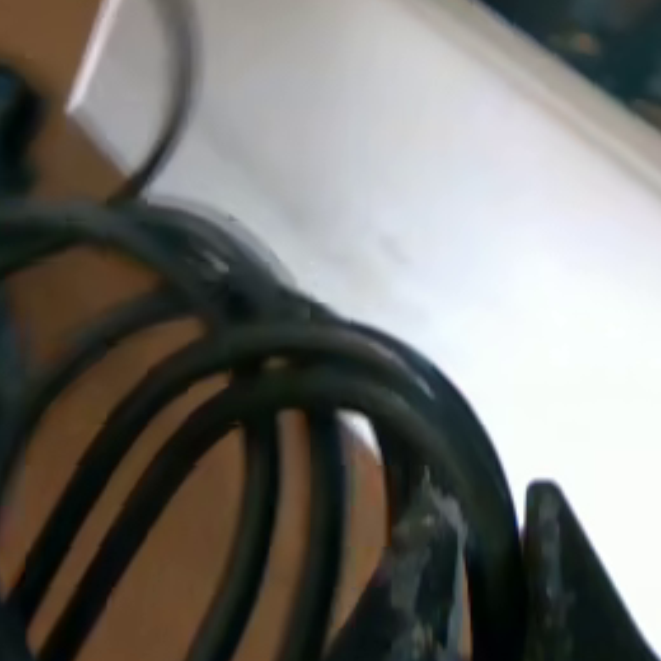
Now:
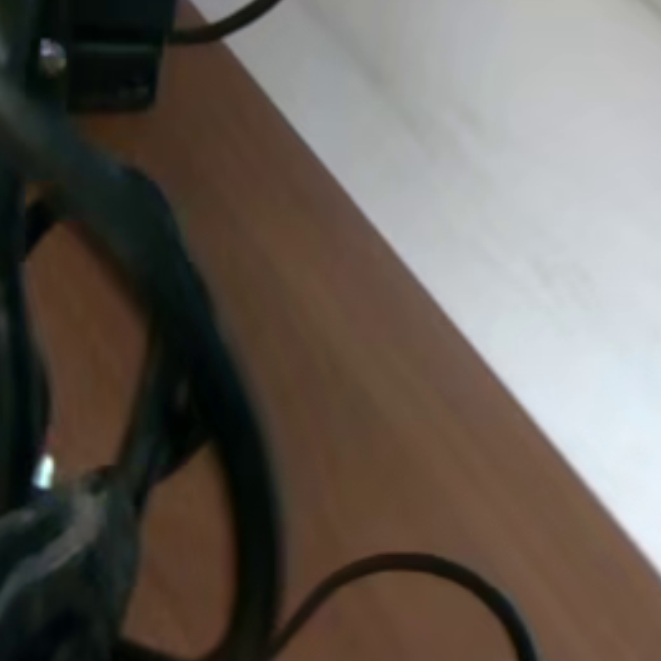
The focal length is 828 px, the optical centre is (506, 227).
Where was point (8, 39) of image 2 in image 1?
moved
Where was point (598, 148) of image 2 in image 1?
[531, 278]
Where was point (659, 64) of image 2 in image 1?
[586, 189]
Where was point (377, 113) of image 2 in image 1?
[300, 250]
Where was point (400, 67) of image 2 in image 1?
[321, 202]
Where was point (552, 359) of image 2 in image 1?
hidden
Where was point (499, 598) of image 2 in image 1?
out of view
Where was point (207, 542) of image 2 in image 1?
out of view
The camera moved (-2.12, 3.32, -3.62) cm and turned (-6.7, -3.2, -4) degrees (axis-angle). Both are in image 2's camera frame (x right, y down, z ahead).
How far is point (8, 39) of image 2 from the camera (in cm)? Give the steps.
Same point in image 1: it moved, so can't triangulate
Estimated depth ≈ 13.9 cm
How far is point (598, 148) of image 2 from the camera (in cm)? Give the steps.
Same point in image 1: (531, 278)
Lens distortion: small
Without the rotation = (531, 278) rotated by (6.7, 3.2, 4) degrees = (577, 184)
Disparity in y = 184 - 148 = 36 px
Pixels from centre = 184 - 227 = -43 px
Depth = (focal length × move down - pixels from centre × move ahead) / disparity = (828 × 3.32 - (-43) × (-3.62)) / 36 = (2748.96 - 155.66) / 36 = 2593.3 / 36 = 72.0 cm
